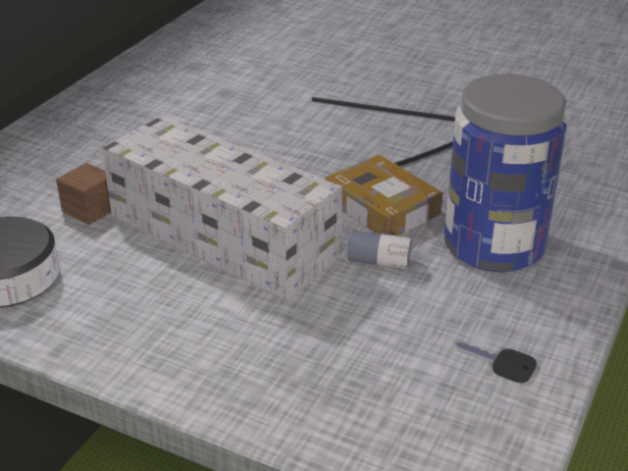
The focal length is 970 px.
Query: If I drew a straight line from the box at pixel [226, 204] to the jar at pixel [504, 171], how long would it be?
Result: The box at pixel [226, 204] and the jar at pixel [504, 171] sit about 21.6 centimeters from each other.
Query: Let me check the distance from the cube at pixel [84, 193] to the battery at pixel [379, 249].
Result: Between the cube at pixel [84, 193] and the battery at pixel [379, 249], the distance is 25.9 centimeters.
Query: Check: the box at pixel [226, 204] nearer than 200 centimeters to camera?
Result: Yes
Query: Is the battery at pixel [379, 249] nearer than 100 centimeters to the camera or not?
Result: Yes
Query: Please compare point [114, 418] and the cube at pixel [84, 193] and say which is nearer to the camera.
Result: Between point [114, 418] and the cube at pixel [84, 193], the one more in the foreground is point [114, 418].
